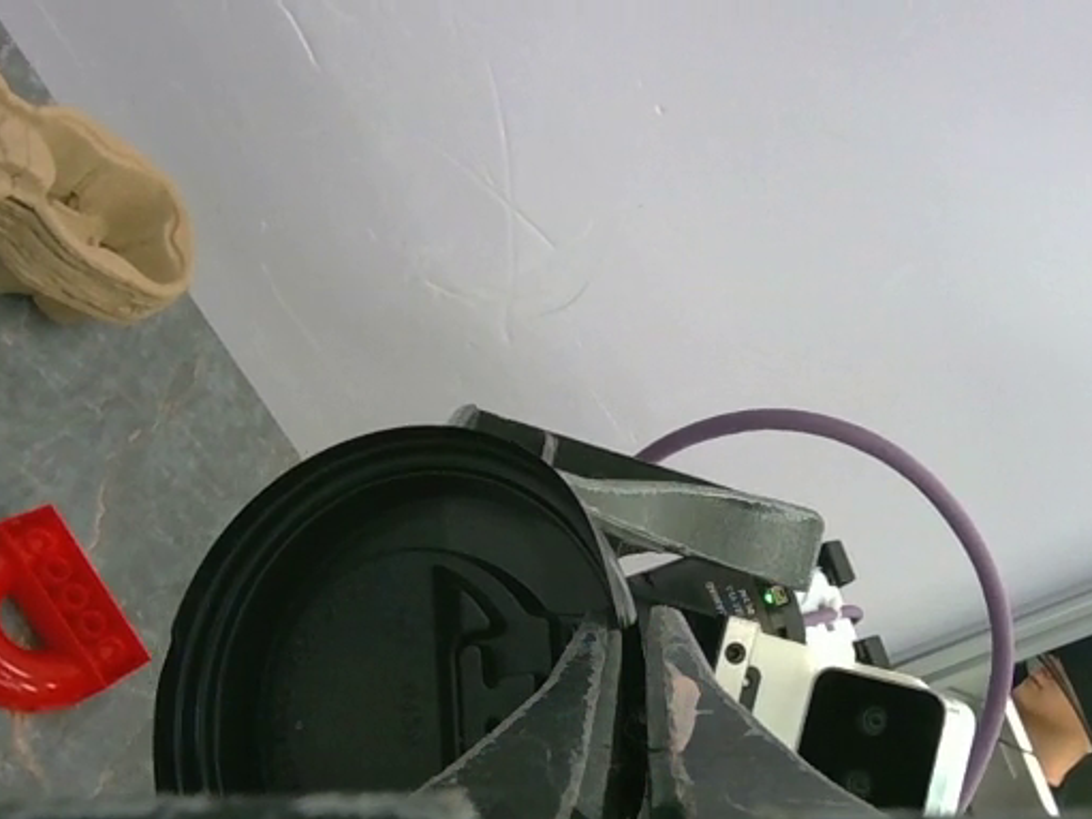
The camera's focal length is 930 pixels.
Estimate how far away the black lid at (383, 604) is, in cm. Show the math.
True size ~ 8.7 cm
Edges: (158, 784), (551, 471)
Size in the image = sqrt((551 - 158)**2 + (784 - 471)**2) = 502 px
Depth = focal length * true size / size in the image = 930 * 8.7 / 502 = 16.1 cm
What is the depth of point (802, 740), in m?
0.27
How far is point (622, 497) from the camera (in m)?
0.21
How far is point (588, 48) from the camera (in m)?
0.63
